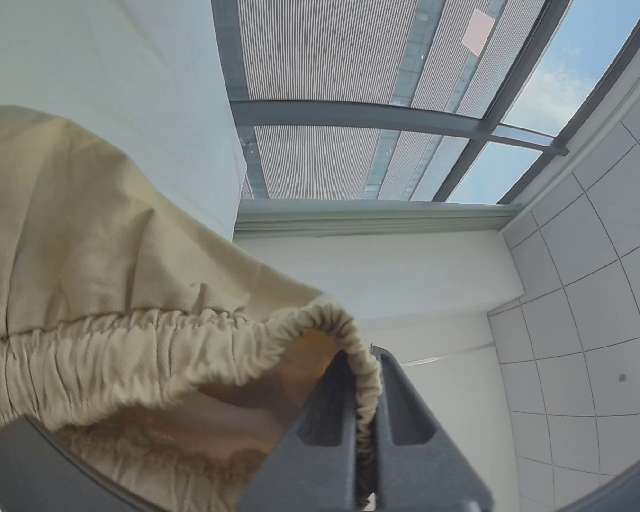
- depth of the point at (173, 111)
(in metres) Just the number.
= 0.602
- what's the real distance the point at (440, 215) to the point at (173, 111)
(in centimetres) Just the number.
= 200.7
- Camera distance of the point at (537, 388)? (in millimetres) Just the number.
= 1778
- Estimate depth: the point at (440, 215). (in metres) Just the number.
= 1.944
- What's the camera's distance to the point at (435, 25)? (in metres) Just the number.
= 0.767
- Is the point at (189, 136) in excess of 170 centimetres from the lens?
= no
